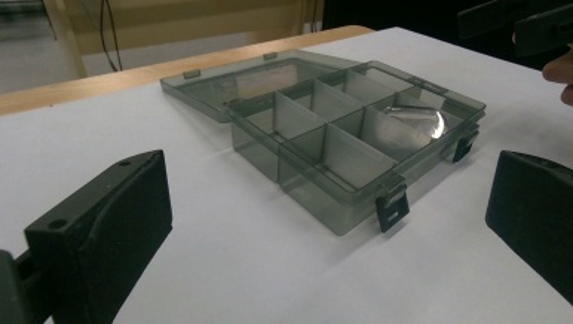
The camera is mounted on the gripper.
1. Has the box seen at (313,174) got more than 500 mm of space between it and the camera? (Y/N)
N.
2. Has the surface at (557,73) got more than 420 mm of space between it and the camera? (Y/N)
N.
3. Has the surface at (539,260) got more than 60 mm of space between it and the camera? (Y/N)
Y.
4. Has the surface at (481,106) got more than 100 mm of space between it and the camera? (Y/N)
Y.
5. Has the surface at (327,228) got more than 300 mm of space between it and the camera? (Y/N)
N.
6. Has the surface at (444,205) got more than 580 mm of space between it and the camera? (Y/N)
N.
